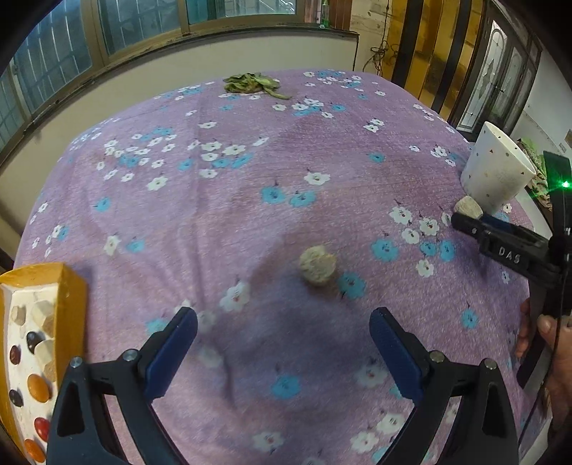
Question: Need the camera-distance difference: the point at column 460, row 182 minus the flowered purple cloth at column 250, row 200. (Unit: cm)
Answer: 3.2 cm

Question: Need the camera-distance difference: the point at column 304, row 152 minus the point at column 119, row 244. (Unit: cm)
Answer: 6.3 cm

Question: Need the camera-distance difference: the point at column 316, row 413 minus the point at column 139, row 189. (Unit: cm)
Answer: -10.0 cm

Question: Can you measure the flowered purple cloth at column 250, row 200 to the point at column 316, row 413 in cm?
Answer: 18.3 cm

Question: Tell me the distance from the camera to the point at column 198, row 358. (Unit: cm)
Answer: 13.1 cm

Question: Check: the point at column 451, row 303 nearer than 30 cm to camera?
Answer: yep

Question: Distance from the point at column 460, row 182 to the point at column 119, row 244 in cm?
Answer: 43.1 cm

